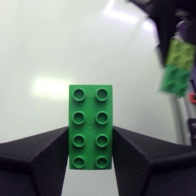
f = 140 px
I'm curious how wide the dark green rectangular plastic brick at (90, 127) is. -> 31 mm
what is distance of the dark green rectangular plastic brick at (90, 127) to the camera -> 98 mm
